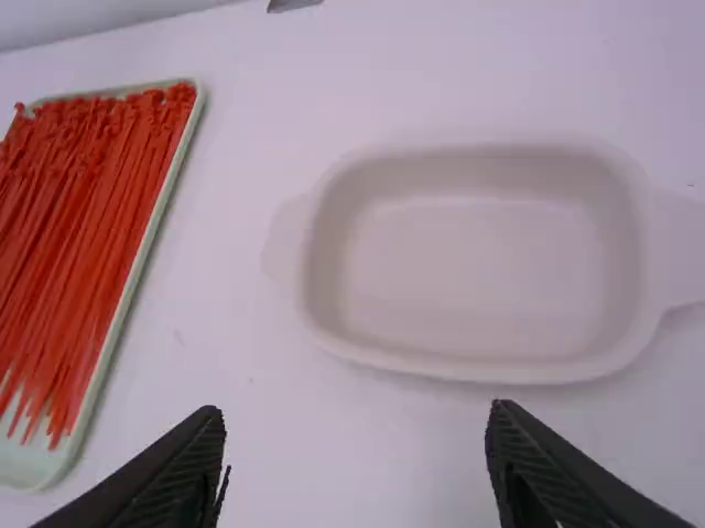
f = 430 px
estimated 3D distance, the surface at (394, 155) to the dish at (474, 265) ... 3.5 inches
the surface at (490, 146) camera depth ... 10.5 inches
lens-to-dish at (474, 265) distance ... 10.7 inches
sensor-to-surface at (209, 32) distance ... 18.5 inches
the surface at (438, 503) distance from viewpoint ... 9.0 inches
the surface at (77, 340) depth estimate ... 13.4 inches
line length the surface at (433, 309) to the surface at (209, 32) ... 16.0 inches
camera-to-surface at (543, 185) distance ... 10.6 inches
